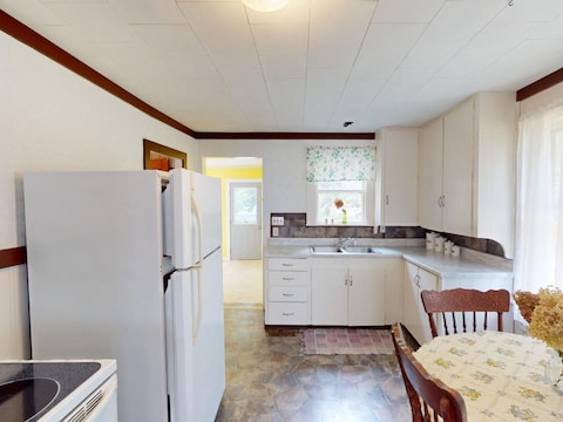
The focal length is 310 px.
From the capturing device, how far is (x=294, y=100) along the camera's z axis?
2.63 m

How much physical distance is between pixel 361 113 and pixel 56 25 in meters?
2.37

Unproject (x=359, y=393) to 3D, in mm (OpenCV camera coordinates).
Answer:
(595, 1374, 2310)

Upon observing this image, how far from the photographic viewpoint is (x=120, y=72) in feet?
6.89

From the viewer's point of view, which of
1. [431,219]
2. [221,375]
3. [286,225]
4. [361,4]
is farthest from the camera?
[286,225]

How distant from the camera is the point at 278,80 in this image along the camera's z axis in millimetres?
2198

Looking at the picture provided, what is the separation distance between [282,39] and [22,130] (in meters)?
1.36

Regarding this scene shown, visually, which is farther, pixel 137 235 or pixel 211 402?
pixel 211 402

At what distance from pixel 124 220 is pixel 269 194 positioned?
8.53ft

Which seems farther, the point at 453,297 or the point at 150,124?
the point at 150,124

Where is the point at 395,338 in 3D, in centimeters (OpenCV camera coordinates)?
(39, 43, 102)

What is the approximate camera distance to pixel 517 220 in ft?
7.65

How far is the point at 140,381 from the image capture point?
4.96ft

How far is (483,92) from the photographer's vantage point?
2.35 metres

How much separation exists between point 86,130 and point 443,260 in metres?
3.14

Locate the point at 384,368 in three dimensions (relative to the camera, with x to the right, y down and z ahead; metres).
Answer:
(0.89, 1.36, 2.62)

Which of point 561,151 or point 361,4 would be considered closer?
point 361,4

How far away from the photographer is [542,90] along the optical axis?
6.87ft

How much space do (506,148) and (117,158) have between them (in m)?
3.00

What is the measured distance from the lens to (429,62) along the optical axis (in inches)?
73.9

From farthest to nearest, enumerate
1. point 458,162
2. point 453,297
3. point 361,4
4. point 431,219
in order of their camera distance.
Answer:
1. point 431,219
2. point 458,162
3. point 453,297
4. point 361,4

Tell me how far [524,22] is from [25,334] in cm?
286

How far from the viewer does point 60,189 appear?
1.51 meters
